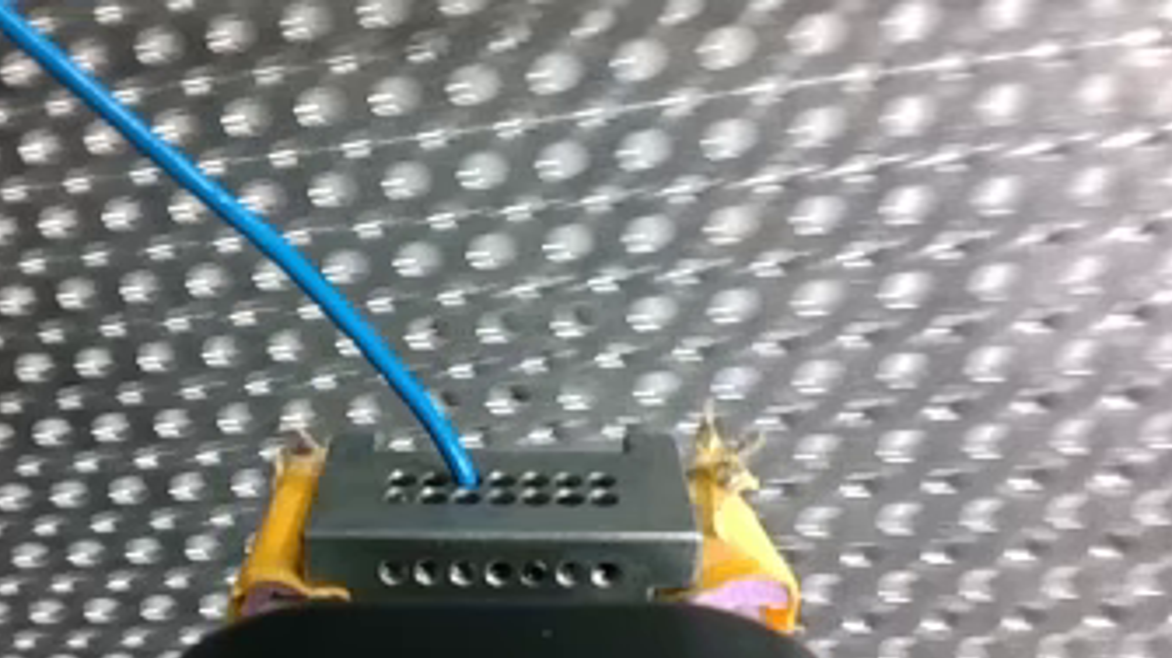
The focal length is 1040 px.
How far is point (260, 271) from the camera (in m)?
0.285
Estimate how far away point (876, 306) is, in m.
0.256
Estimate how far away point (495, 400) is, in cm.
28.5
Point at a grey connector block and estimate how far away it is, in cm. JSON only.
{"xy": [575, 523], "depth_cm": 11.5}
